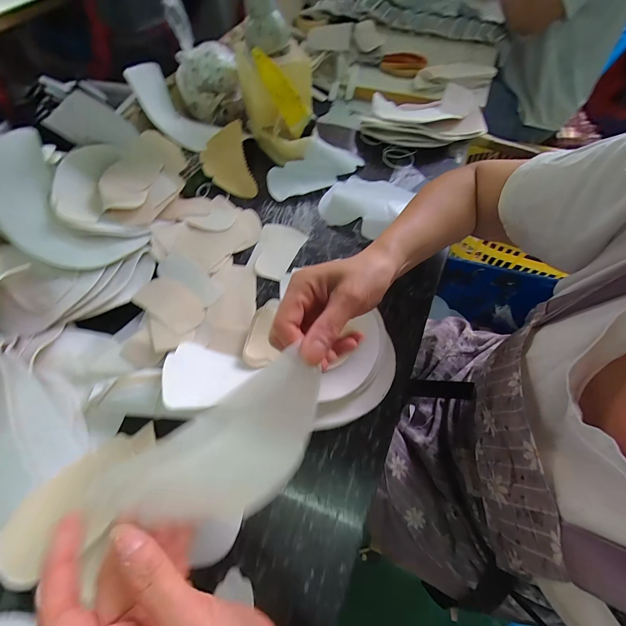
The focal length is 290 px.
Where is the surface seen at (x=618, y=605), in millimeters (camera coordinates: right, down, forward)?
(156, 150, 149)

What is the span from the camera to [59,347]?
1.039 ft

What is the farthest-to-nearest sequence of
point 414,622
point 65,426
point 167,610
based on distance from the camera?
point 414,622, point 65,426, point 167,610

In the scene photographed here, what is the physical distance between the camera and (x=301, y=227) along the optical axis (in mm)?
438

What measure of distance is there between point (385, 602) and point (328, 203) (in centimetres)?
111.6

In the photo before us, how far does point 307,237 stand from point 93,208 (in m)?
0.280

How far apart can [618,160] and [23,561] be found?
1.751 feet

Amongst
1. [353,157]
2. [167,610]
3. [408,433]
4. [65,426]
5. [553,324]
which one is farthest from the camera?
[353,157]

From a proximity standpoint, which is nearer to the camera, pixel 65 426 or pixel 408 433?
pixel 65 426

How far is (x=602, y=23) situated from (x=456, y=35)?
303 millimetres

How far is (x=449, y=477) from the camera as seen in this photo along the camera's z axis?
37.4 cm

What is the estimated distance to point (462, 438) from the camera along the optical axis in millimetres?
375

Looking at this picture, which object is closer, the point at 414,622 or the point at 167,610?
the point at 167,610

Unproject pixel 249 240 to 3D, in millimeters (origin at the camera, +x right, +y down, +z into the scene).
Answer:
(-92, -106, 424)

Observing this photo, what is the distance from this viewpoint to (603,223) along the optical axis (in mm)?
208

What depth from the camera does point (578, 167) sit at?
0.230 metres

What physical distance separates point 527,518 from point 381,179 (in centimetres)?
47.5

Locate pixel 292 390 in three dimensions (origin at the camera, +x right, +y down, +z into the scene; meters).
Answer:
(-0.015, 0.057, 0.211)

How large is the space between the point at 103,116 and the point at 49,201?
127 mm

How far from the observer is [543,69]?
0.689 meters

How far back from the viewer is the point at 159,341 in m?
0.327

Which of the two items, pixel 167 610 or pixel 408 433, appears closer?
pixel 167 610

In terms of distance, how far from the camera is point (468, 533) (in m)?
0.353
